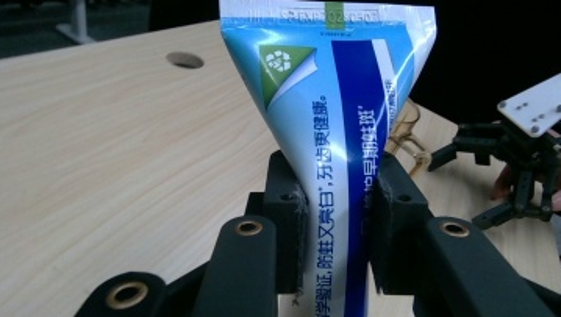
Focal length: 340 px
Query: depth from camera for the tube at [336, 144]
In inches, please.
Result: 3.3 in
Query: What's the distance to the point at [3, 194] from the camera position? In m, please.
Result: 0.245 m
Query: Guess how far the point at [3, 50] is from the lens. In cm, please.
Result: 145.9 cm
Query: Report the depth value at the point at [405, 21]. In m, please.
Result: 0.090 m
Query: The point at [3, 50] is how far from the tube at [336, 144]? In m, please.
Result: 1.854 m
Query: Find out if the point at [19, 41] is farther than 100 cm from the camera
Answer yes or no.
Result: Yes
